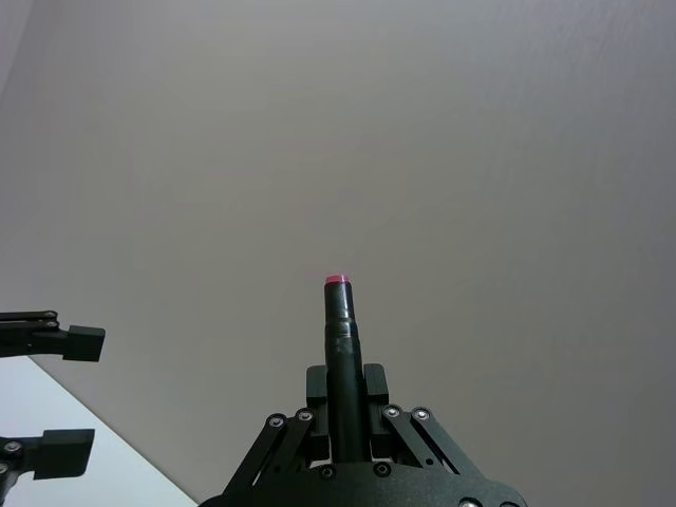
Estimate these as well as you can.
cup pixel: can't see any cup
the spot at pixel <507, 292> depth estimate: 30.9 cm
closer: the spot at pixel <367, 258> or the spot at pixel <399, 426>: the spot at pixel <399, 426>
pen (x, y): <340, 360>
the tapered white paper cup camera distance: not visible
